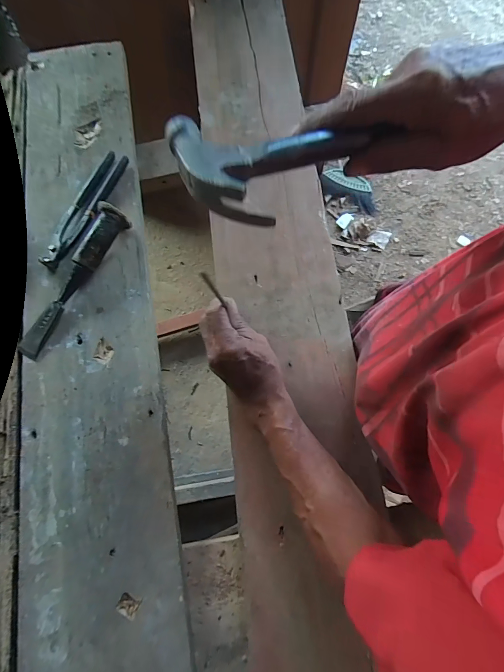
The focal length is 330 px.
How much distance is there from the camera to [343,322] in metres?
0.45

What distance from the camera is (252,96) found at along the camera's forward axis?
1.906 feet

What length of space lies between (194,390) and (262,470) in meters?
0.94

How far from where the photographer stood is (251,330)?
399mm

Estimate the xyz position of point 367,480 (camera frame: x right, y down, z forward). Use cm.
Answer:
(15.8, 19.8, 44.3)

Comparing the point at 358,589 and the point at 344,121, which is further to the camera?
the point at 358,589

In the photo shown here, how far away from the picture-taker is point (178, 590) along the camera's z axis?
0.37 meters

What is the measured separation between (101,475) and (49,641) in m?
0.17

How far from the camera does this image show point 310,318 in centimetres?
45.5

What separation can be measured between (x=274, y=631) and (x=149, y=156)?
2.326ft

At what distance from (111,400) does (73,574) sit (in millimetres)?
199

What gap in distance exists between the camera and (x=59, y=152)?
559 mm

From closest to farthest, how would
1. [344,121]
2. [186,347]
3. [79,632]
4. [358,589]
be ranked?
1. [344,121]
2. [358,589]
3. [79,632]
4. [186,347]

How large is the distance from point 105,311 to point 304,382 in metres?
0.30

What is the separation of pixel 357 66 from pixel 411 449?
223.5 cm

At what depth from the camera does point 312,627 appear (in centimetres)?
36.5

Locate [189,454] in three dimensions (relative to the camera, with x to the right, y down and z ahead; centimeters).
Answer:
(-23.8, 44.8, 123.1)

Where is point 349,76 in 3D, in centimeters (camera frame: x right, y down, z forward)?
(53.2, -141.4, 177.5)

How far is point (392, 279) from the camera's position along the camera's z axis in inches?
54.72

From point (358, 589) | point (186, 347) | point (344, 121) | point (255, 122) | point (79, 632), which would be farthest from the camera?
point (186, 347)

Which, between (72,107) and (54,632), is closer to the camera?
(54,632)

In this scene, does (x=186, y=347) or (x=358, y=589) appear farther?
(x=186, y=347)

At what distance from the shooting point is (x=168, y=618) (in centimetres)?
36.2
